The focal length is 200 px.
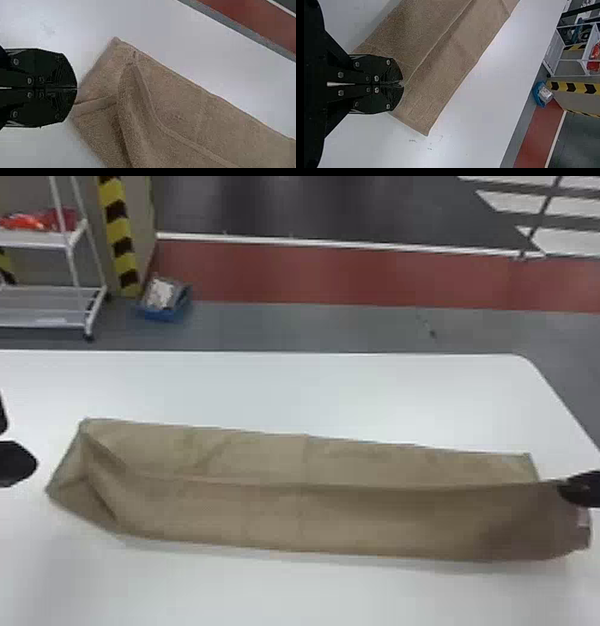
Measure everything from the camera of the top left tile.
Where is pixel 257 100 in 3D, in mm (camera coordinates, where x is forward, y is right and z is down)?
(414, 224, 34)

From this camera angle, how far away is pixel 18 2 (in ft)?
1.047

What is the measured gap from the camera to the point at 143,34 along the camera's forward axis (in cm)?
38.6

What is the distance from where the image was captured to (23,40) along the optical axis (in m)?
0.290

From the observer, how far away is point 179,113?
0.328 m

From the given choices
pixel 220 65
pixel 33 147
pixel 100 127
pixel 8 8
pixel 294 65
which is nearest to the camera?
pixel 33 147

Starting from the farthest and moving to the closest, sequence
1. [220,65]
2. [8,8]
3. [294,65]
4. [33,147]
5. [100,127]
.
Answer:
1. [294,65]
2. [220,65]
3. [8,8]
4. [100,127]
5. [33,147]

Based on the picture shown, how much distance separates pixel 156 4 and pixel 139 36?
0.375ft

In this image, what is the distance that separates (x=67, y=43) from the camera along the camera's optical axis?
31.5 cm

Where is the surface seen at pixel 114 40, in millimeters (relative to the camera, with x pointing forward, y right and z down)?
(352, -58, -75)

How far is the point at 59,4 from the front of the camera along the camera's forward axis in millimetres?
347

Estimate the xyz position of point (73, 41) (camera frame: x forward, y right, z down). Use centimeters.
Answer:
(32.1, -11.8, -6.8)

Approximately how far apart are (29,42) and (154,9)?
0.254 meters

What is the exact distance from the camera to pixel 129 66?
334mm

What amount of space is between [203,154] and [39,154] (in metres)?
0.227

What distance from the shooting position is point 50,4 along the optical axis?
1.116ft

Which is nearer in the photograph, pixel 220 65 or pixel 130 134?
pixel 130 134

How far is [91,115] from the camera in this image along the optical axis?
27.4 centimetres

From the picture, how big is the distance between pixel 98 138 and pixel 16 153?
93 mm

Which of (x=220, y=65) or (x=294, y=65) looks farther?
(x=294, y=65)

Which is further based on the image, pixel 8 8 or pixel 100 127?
pixel 8 8

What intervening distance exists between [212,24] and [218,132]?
273 mm

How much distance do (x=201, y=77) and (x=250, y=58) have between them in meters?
0.170
